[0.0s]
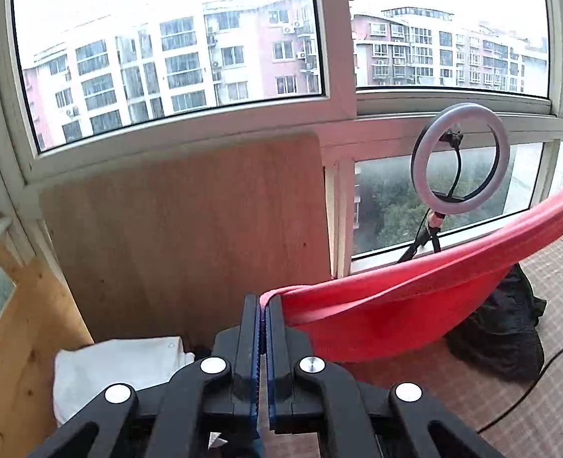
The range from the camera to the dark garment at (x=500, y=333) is 53.1 cm.
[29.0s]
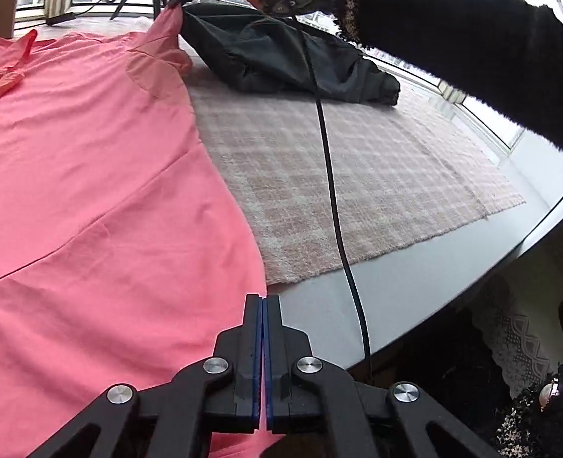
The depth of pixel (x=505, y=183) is 73.4 cm.
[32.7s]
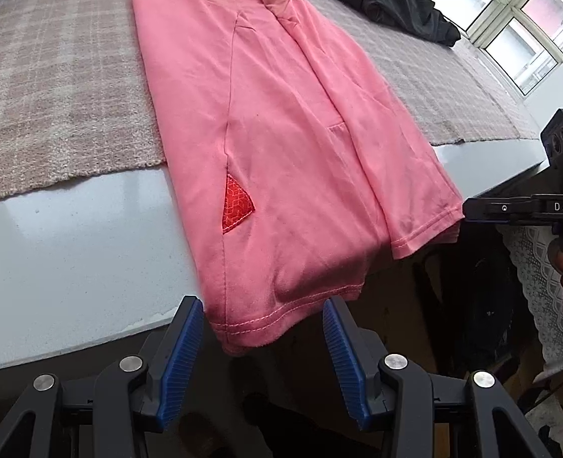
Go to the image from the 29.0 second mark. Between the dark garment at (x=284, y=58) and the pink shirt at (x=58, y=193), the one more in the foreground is the pink shirt.
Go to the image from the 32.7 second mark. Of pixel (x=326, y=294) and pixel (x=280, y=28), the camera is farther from pixel (x=280, y=28).
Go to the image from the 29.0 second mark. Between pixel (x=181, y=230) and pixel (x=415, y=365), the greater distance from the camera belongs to pixel (x=415, y=365).
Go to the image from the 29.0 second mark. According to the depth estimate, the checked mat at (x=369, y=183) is 36.6 cm from the camera.
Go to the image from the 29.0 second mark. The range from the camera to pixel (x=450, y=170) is 54.1 cm.
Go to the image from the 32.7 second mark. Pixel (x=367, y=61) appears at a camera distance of 30.9 cm.
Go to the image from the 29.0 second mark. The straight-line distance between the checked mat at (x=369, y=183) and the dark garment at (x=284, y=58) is 25.1 cm.
